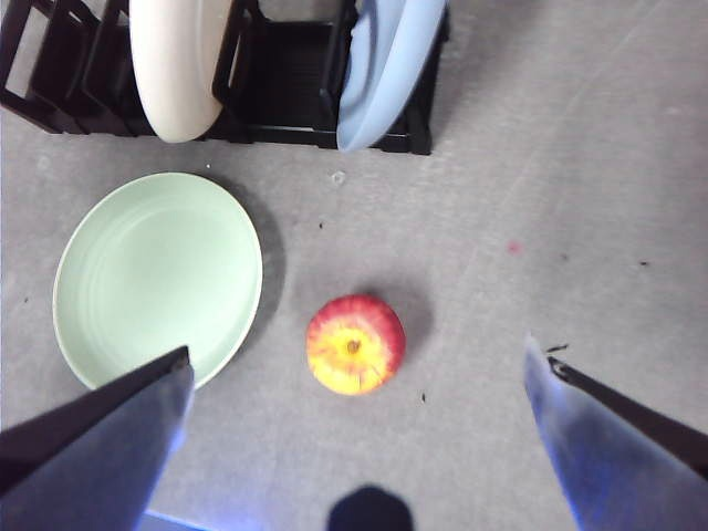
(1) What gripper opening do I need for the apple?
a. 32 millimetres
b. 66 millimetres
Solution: b. 66 millimetres
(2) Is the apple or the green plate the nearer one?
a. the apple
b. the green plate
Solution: a. the apple
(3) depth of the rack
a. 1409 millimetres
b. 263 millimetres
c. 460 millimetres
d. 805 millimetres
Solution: c. 460 millimetres
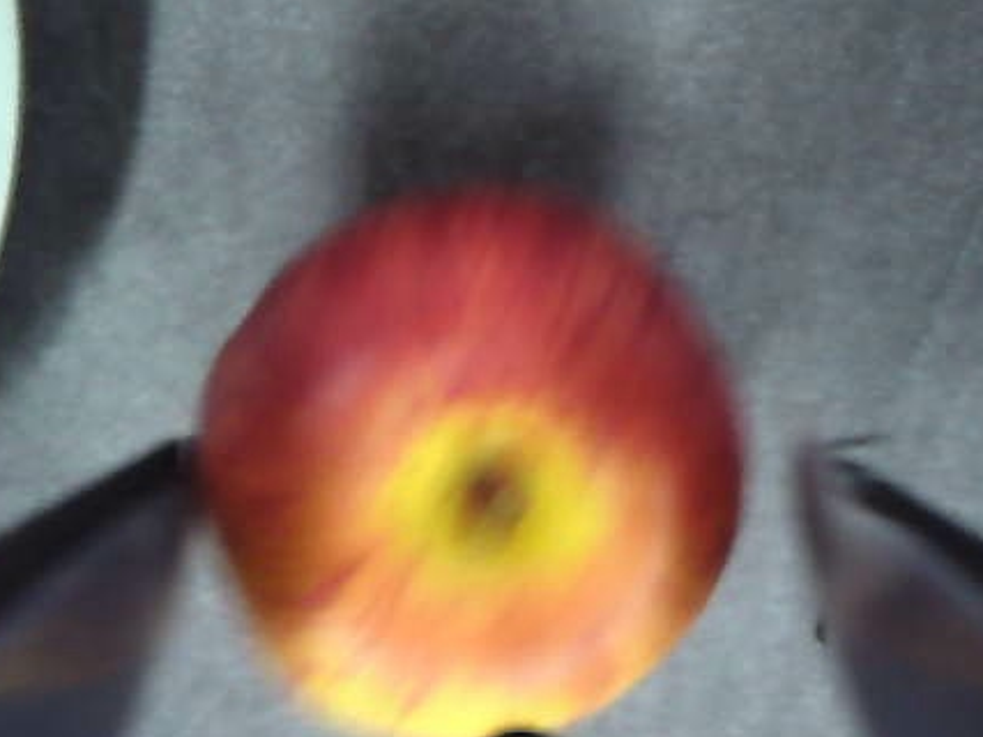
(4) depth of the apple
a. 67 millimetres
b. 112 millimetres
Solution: b. 112 millimetres
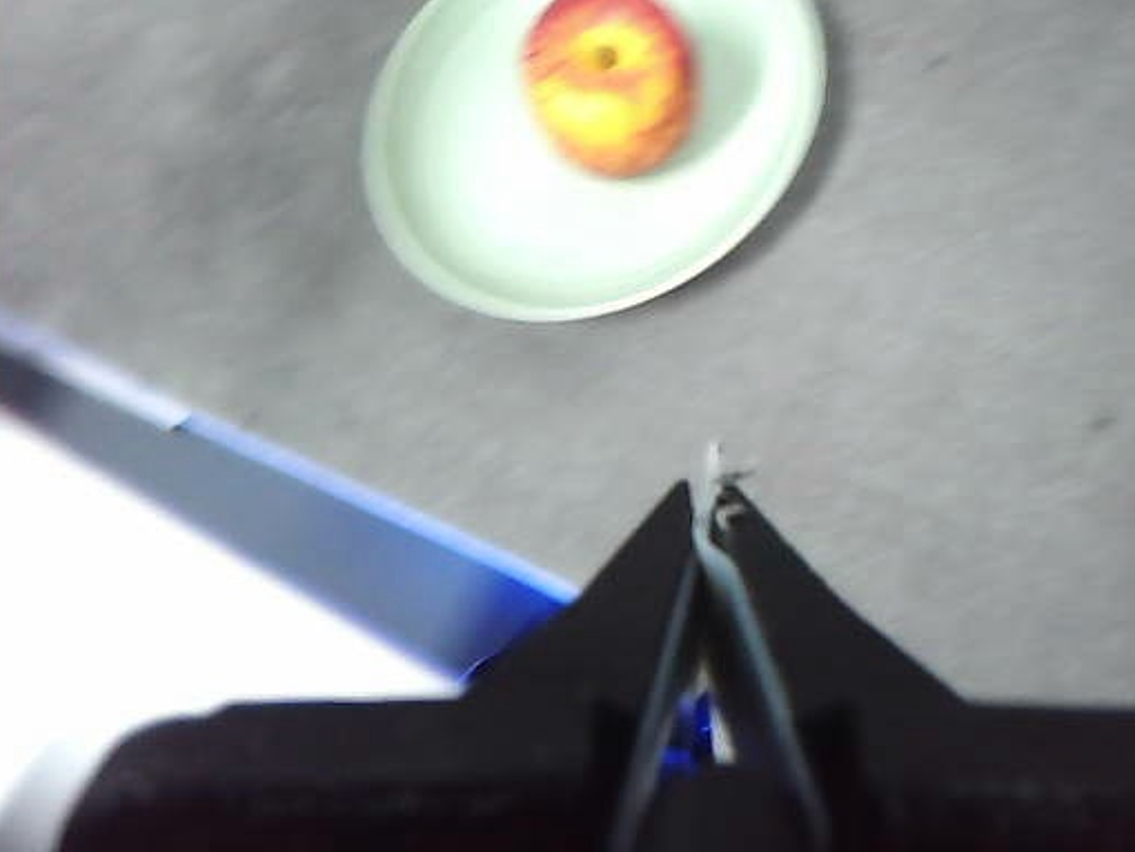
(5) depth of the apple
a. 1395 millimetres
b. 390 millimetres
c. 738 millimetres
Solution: b. 390 millimetres
